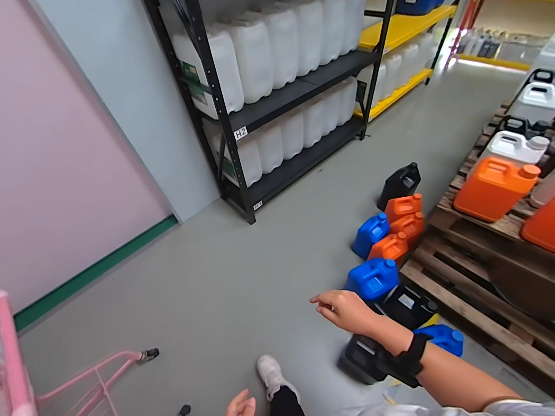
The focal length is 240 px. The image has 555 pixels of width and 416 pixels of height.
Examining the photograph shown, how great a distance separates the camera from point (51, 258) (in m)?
1.589

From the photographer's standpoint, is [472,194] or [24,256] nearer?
[472,194]

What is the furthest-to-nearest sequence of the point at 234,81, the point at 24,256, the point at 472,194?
1. the point at 24,256
2. the point at 234,81
3. the point at 472,194

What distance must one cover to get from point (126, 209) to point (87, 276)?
0.541 m

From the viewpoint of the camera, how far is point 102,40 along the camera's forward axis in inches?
42.65

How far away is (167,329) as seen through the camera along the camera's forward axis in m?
1.471

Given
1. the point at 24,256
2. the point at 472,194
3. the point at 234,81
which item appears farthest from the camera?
the point at 24,256

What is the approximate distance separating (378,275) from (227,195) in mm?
1337

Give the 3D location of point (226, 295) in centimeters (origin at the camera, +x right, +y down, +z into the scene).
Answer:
(-36.7, 63.3, 172.0)

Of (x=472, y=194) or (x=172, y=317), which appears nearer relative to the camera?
(x=472, y=194)

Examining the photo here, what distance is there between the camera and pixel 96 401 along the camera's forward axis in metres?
1.126

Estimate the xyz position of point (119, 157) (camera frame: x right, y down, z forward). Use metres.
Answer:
(-1.164, -0.374, 1.752)

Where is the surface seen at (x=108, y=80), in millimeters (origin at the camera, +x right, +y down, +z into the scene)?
(-823, -622, 1157)

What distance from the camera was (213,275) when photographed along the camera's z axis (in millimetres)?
1752

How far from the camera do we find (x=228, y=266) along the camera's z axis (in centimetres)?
179.7

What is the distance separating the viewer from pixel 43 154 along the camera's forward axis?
57.65 inches

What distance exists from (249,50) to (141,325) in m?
1.670

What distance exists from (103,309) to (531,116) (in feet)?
7.681

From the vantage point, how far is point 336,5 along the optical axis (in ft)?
5.123

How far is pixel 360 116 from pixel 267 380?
2319mm

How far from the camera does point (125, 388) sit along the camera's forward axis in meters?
1.204

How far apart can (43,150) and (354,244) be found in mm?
2058

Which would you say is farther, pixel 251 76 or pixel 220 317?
pixel 220 317
